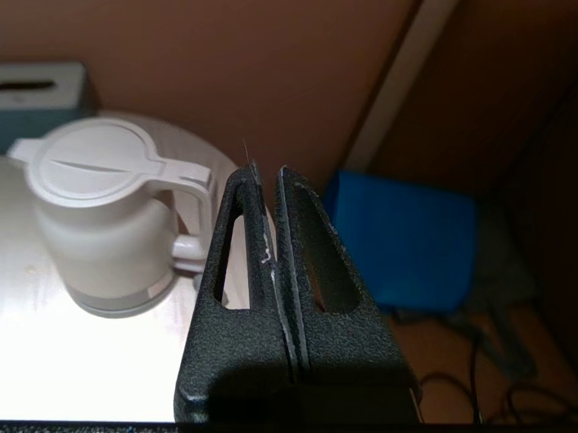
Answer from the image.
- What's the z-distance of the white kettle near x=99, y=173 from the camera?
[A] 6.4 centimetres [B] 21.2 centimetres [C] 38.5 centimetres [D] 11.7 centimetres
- C
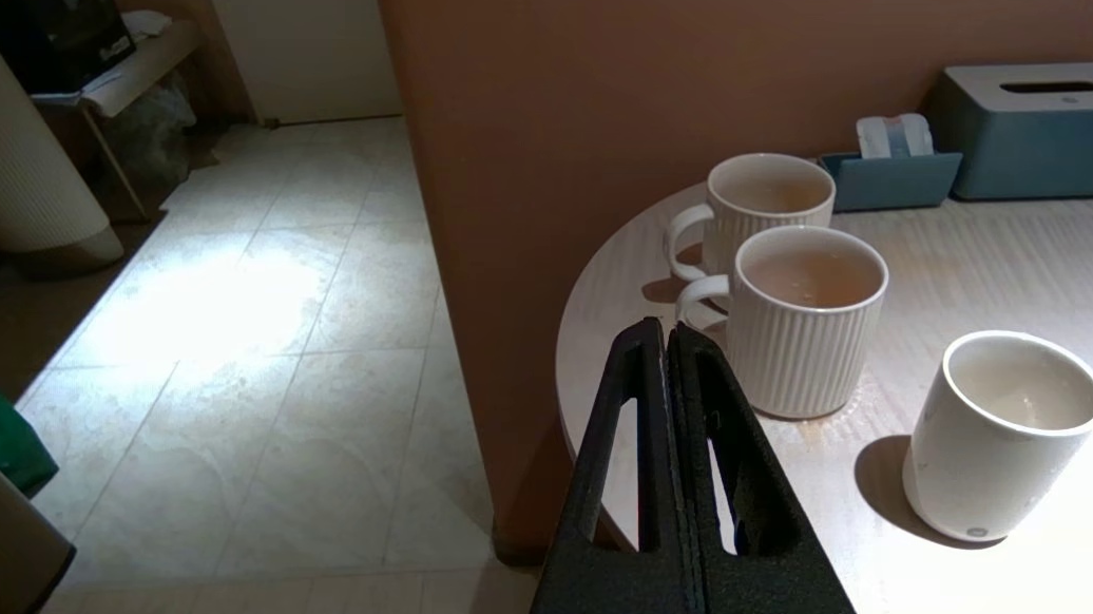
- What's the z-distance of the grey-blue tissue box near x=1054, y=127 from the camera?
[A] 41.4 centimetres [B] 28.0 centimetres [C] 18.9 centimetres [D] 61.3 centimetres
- D
